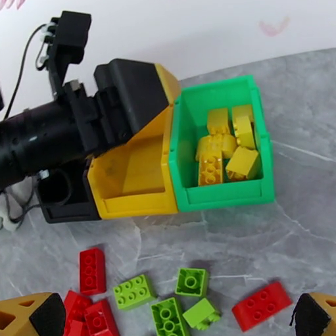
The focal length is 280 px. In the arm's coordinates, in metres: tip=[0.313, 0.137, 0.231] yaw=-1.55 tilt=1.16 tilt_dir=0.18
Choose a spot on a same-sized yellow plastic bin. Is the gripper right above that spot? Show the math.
Same-sized yellow plastic bin: at (131, 186)
Spot straight below the gripper: (253, 335)
Error right in the picture ~ -0.162 m
Error up in the picture ~ 0.234 m
Picture right, in the arm's axes = (cos(yaw), sin(yaw)) = (cos(-1.55), sin(-1.55)) = (0.021, -1.000)
Picture up, in the arm's axes = (-sin(yaw), cos(yaw)) = (1.000, 0.021)
Move = error right * picture right + error up * picture up = -0.162 * (0.021, -1.000) + 0.234 * (1.000, 0.021) = (0.231, 0.167) m
Goal = tip + move = (0.313, 0.137) + (0.231, 0.167) = (0.544, 0.304) m
Distance to move = sqrt(0.231**2 + 0.167**2) = 0.285 m
Lined up (within 0.02 m)? 0.285 >= 0.02, so no
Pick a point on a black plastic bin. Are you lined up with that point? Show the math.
Black plastic bin: at (62, 209)
Spot straight below the gripper: (253, 335)
Error right in the picture ~ -0.268 m
Error up in the picture ~ 0.193 m
Picture right, in the arm's axes = (cos(yaw), sin(yaw)) = (cos(-1.55), sin(-1.55)) = (0.021, -1.000)
Picture up, in the arm's axes = (-sin(yaw), cos(yaw)) = (1.000, 0.021)
Move = error right * picture right + error up * picture up = -0.268 * (0.021, -1.000) + 0.193 * (1.000, 0.021) = (0.187, 0.272) m
Goal = tip + move = (0.313, 0.137) + (0.187, 0.272) = (0.500, 0.409) m
Distance to move = sqrt(0.187**2 + 0.272**2) = 0.330 m
Lined up (within 0.02 m)? 0.330 >= 0.02, so no
